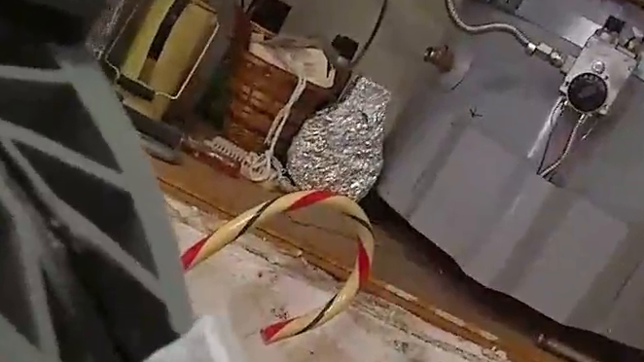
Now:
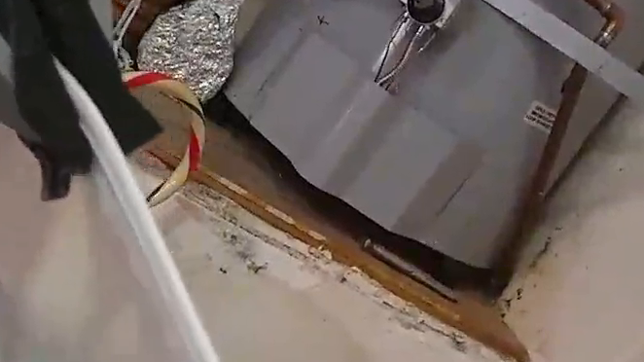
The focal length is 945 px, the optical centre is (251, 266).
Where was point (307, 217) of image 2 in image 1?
[478, 317]
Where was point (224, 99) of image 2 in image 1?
[378, 199]
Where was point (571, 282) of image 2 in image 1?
out of view
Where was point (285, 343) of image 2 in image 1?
out of view
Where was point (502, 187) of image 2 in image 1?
out of view
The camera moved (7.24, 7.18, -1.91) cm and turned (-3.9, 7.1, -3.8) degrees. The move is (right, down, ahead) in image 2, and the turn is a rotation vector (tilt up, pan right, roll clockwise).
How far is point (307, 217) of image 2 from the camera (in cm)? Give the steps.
In image 1: (478, 317)
Lens distortion: small
With the camera's turn undone = (478, 317) rotated by (3.9, -7.1, 3.8) degrees = (355, 263)
Shift in x = 355 − 307 = 48 px
Pixels from centre = 355 − 251 = 104 px
Depth = (focal length × move right − pixels from centre × move ahead) ÷ shift = (945 × 7.24 − 104 × (-1.91)) ÷ 48 = (6841.8 − (-198.64)) ÷ 48 = 7040.44 ÷ 48 = 146.7 cm
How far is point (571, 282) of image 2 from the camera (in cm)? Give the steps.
In image 1: out of view, so can't triangulate
Depth ≈ 160.1 cm
